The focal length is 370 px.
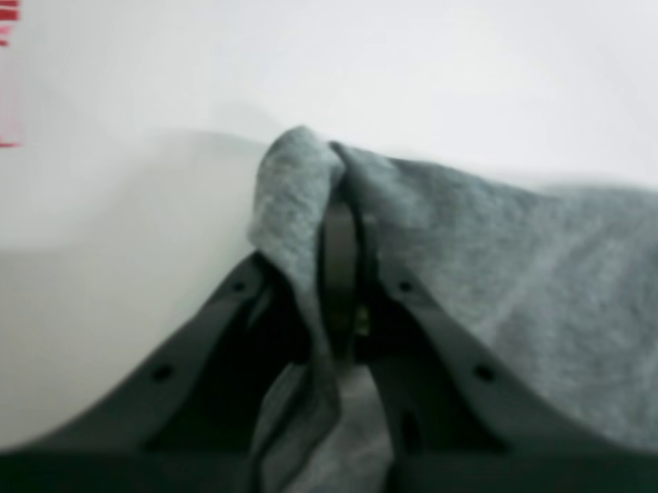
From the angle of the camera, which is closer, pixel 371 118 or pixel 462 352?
pixel 462 352

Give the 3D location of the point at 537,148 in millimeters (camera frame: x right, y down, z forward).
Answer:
(70, -33, 124)

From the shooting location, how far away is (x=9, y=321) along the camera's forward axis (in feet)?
0.376

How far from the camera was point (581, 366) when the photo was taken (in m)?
0.132

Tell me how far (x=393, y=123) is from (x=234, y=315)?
80 mm

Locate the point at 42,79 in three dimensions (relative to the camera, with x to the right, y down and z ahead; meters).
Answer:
(-0.087, -0.051, 0.112)

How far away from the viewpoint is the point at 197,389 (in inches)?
2.36

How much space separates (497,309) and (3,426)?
0.165 metres

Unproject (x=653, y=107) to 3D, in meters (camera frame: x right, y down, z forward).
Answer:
(0.111, -0.048, 0.126)

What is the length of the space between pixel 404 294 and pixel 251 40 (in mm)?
92

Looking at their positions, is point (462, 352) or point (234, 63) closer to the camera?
point (462, 352)

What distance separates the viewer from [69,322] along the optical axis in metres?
0.116

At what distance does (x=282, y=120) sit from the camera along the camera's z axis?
4.65 inches

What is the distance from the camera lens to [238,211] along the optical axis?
0.119 m

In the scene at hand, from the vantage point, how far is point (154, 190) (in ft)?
0.382

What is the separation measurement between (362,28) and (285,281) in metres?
0.084

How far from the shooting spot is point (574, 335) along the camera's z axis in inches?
5.18

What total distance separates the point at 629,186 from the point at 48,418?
8.11 inches

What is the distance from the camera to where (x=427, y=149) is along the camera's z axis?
0.399 feet

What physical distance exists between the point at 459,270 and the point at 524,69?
7.0 centimetres

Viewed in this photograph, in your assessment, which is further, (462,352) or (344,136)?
(344,136)
